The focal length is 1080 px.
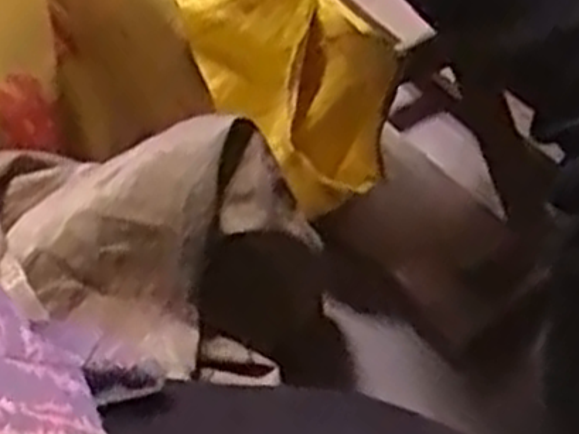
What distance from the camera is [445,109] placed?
3.586ft

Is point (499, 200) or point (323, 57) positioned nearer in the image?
point (323, 57)

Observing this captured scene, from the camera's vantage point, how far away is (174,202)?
0.68 meters

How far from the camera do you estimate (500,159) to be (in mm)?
966

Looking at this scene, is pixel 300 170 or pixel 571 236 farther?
pixel 300 170

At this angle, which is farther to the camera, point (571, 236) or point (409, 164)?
point (409, 164)

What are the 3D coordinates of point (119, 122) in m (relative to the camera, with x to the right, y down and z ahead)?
(-0.117, -0.066, 0.744)

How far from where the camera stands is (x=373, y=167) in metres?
0.90

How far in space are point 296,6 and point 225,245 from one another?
10.86 inches

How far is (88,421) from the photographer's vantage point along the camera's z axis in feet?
0.94

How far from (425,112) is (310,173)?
0.907ft

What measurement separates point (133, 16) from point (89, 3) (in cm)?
3.1

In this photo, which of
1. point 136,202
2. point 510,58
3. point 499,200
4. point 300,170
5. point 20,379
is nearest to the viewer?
point 20,379

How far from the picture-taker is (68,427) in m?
0.28

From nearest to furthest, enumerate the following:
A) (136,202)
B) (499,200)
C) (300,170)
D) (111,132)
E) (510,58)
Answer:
(510,58) → (136,202) → (111,132) → (300,170) → (499,200)

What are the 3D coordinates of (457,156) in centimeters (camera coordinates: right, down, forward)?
(15.8, -5.7, 102.6)

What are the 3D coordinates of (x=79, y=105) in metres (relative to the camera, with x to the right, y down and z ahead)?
(-0.146, -0.078, 0.749)

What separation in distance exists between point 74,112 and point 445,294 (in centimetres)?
47.8

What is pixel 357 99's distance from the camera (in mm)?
869

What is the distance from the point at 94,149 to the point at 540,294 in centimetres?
34.4

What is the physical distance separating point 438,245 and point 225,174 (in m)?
0.39

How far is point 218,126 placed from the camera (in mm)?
705

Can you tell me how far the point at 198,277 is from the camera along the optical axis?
2.314 feet
